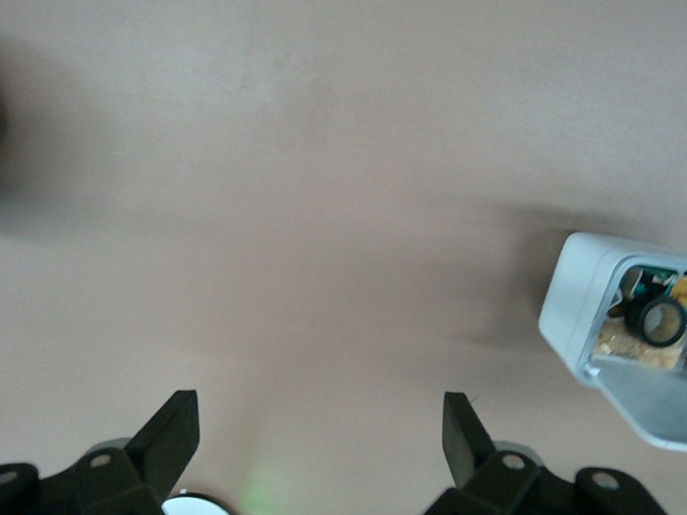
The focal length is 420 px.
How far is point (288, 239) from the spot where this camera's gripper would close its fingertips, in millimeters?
377

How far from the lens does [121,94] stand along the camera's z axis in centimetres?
48.0

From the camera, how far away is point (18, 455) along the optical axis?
25.52 inches

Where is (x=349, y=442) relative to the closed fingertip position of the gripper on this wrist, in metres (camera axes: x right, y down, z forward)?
(0.014, 0.206, 0.452)

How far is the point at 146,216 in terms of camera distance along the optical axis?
0.523 meters

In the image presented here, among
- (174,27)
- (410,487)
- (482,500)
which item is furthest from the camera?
(410,487)

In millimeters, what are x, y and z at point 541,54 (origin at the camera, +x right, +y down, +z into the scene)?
(212, -227, 449)

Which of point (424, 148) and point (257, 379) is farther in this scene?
point (257, 379)

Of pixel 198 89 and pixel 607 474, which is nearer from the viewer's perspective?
pixel 607 474

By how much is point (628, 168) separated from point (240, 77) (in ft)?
1.508

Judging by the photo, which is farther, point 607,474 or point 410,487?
point 410,487

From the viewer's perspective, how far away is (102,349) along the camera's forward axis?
585 mm

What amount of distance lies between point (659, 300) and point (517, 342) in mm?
187

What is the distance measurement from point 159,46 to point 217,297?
0.305 m

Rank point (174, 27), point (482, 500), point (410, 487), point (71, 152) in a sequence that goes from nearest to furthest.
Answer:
point (482, 500) → point (174, 27) → point (71, 152) → point (410, 487)

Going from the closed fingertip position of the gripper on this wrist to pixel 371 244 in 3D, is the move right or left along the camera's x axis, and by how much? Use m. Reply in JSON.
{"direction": "right", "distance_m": 0.042}

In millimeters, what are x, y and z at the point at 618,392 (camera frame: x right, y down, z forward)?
(262, 125, 397)

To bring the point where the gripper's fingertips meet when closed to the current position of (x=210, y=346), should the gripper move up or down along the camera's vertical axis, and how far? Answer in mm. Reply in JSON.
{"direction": "down", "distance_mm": 54}

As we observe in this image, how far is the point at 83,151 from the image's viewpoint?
1.646ft

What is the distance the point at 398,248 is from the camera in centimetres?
52.2

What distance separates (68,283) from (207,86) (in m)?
0.327

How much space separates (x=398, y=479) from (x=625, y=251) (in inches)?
17.99

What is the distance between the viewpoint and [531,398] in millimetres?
582

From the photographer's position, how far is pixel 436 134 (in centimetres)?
47.9

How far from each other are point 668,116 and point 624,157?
5.9 cm

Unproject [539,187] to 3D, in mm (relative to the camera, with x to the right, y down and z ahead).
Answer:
(229, -89, 492)

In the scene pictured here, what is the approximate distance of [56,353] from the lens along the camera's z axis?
1.936 ft
